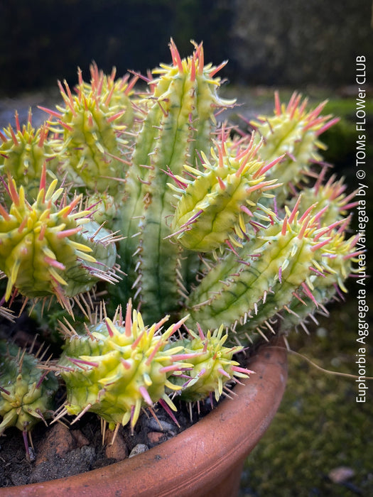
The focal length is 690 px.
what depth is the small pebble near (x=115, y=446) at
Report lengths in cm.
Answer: That's 29.9 cm.
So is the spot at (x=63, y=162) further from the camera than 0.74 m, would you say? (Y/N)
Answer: N
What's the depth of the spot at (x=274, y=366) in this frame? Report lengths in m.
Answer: 0.339 m or so.
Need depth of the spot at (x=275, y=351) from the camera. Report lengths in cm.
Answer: The depth is 34.9 cm.
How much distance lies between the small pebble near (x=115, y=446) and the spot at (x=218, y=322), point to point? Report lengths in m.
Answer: About 0.070 m.
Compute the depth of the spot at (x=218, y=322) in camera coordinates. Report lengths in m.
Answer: The camera is 0.312 m from the spot at (x=218, y=322).
